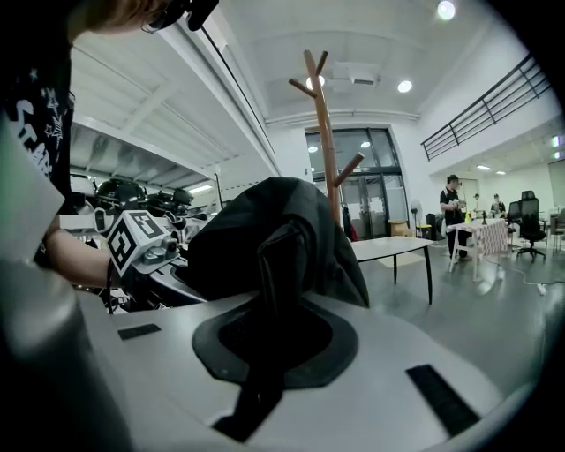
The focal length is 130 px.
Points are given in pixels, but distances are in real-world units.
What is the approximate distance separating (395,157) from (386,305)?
17.583 ft

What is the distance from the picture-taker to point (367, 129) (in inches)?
160.51

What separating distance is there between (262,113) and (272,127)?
0.671 m

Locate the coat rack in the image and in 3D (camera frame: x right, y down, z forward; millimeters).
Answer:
(325, 133), at (107, -233, 301)

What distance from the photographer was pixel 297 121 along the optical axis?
4.077 meters

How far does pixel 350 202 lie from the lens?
4282 millimetres

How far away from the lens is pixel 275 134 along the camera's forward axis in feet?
14.436

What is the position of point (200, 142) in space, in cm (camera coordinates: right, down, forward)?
(-142.0, -137.7, 184.7)

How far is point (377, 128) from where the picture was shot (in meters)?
3.979

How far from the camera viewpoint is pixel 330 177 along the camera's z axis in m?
0.302

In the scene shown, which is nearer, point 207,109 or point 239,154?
point 207,109

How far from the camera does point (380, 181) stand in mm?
4053

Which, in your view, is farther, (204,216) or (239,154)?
(239,154)

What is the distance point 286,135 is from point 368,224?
429.6 cm

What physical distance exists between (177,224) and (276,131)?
16.709 ft

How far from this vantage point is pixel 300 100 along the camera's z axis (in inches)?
150.93

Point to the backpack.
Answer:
(266,229)

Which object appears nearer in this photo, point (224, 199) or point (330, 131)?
point (330, 131)

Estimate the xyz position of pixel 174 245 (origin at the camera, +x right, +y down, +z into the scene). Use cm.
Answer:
(-18.2, 3.7, 18.3)
